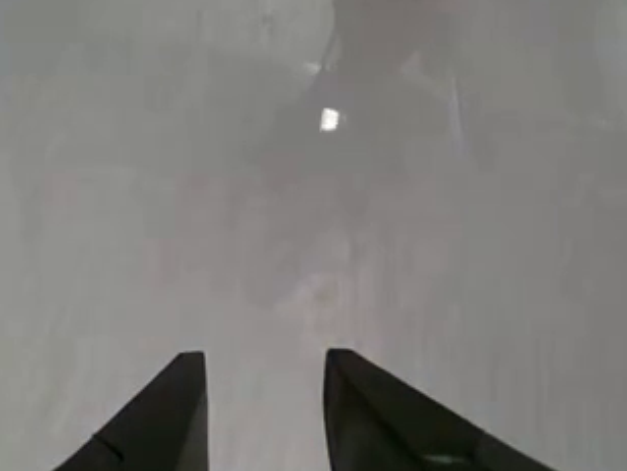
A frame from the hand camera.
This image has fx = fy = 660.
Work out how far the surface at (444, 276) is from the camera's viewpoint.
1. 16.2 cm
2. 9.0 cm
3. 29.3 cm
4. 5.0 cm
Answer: 3.
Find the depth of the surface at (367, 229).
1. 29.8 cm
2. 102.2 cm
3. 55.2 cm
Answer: 1.
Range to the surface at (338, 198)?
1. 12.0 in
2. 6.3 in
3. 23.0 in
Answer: 1.
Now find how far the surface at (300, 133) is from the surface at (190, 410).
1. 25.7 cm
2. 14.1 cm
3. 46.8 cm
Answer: 1.
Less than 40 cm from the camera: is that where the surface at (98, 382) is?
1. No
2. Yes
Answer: 2.
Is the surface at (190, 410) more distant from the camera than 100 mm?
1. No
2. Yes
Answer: 1.
